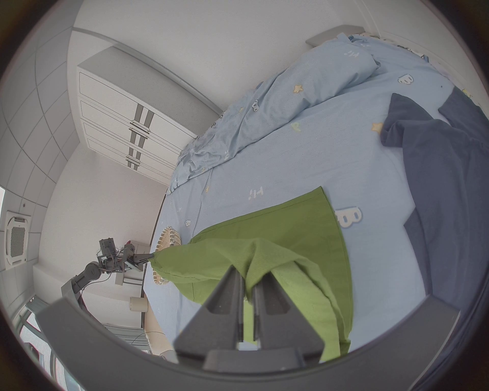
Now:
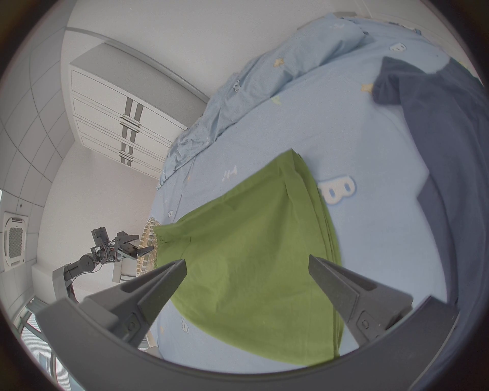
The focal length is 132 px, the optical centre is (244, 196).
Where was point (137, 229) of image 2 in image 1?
[142, 234]
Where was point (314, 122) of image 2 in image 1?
[332, 156]
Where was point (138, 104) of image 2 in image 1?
[149, 111]
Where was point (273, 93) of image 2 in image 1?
[291, 117]
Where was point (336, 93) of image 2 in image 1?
[351, 129]
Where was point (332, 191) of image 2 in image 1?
[345, 218]
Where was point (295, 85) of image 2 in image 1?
[313, 113]
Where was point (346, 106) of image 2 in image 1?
[359, 144]
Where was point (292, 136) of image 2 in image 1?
[313, 167]
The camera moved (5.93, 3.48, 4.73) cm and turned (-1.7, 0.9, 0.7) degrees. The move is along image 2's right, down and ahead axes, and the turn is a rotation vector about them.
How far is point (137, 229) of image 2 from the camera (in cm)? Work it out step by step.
Same point in image 1: (142, 234)
Lens distortion: too large to triangulate
Depth by eye ≈ 252.1 cm
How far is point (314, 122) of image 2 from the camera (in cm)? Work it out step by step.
Same point in image 1: (332, 156)
Lens distortion: too large to triangulate
Depth by eye ≈ 19.2 cm
